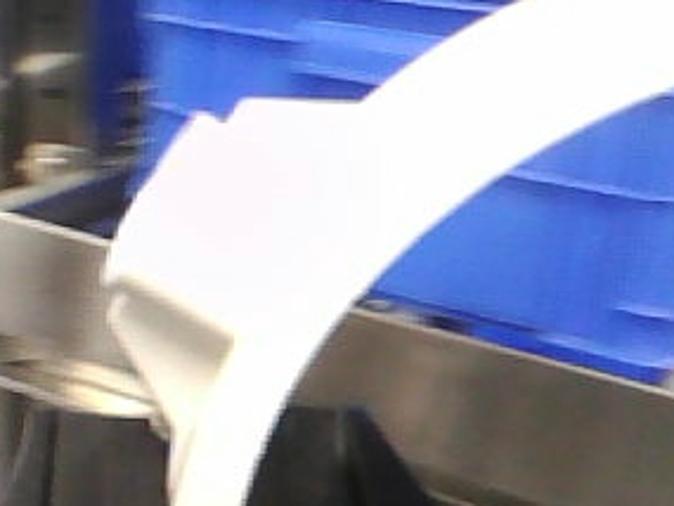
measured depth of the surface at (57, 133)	0.796 meters
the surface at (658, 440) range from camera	0.563 meters
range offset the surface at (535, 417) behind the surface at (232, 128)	0.464 meters
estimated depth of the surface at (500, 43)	0.106 meters
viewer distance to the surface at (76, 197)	0.706 meters
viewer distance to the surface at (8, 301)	0.676 meters
